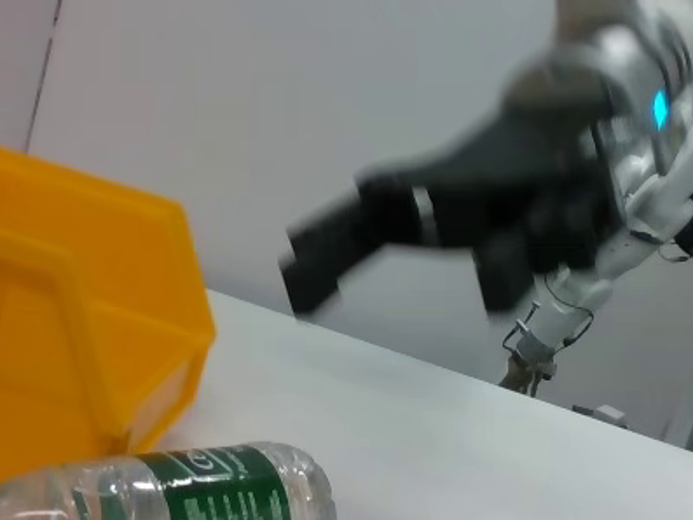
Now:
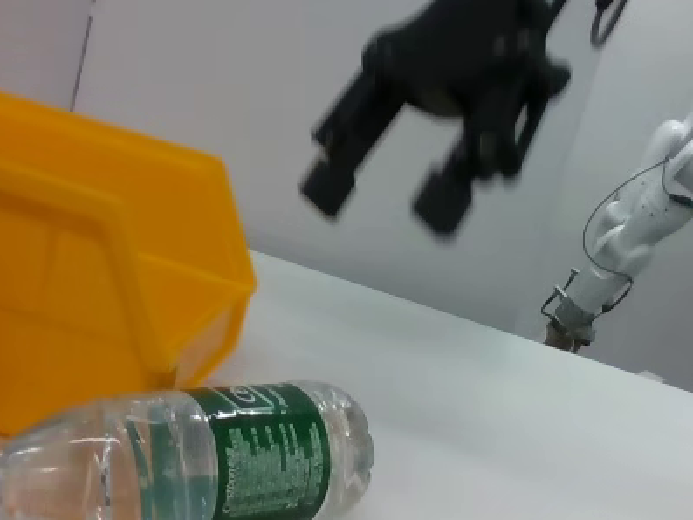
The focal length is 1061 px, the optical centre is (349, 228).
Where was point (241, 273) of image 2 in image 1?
[200, 322]
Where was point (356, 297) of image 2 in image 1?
[319, 341]
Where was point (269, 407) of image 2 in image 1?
[227, 474]
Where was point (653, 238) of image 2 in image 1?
[614, 273]
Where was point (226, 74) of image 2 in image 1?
[187, 111]
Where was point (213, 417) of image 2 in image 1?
[168, 486]
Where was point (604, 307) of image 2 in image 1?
[565, 342]
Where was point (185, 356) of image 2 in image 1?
[140, 416]
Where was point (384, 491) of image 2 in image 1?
out of view
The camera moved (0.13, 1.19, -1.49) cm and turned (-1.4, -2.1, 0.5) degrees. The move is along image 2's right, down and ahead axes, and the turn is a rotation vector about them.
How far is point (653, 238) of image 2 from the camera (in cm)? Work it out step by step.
Same point in image 1: (614, 273)
Lens distortion: small
With the camera's turn undone = (614, 273) rotated by (1.4, 2.1, -0.5) degrees = (656, 245)
Disparity in y = 245 − 238 = 7 px, too small to triangulate
Depth by eye ≈ 196.0 cm
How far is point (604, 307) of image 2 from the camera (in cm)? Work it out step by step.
Same point in image 1: (565, 342)
Lens distortion: small
With the camera's turn undone = (565, 342) rotated by (1.4, 2.1, -0.5) degrees = (606, 315)
Disparity in y = 315 − 307 = 8 px, too small to triangulate
Depth by eye ≈ 208.1 cm
